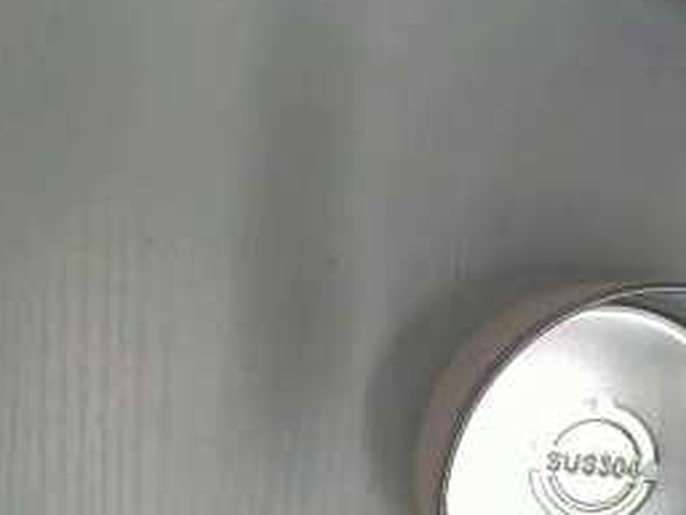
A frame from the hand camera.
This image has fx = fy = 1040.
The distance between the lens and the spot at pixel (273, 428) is 30.9 centimetres.
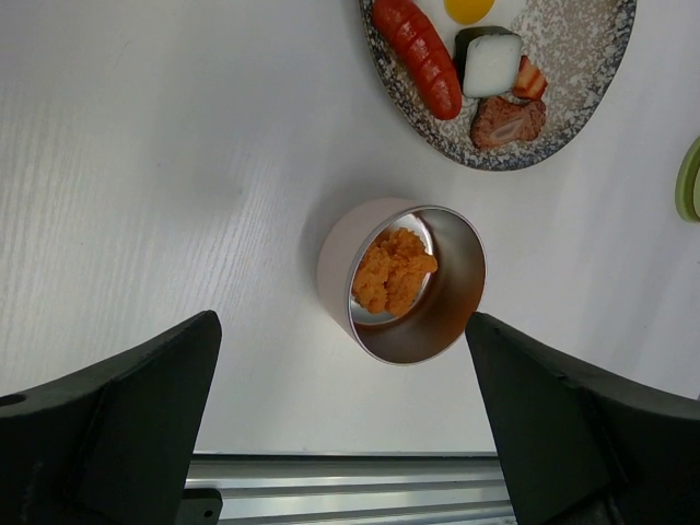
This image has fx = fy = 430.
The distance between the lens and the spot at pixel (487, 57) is 29.2 centimetres.
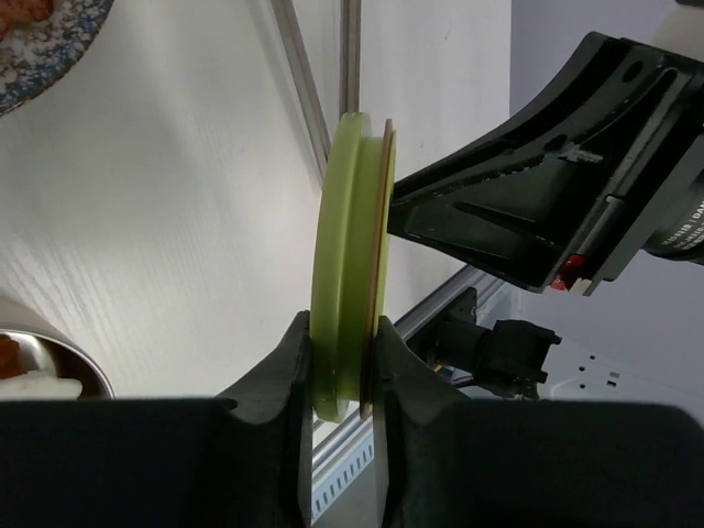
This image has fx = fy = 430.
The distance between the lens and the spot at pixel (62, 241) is 23.1 centimetres.
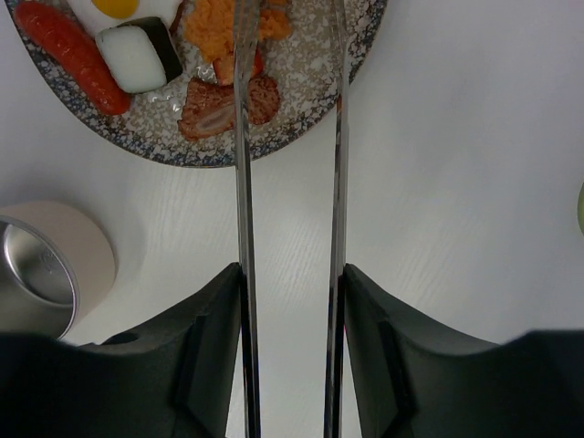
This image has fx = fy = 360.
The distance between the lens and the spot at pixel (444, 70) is 26.4 centimetres.
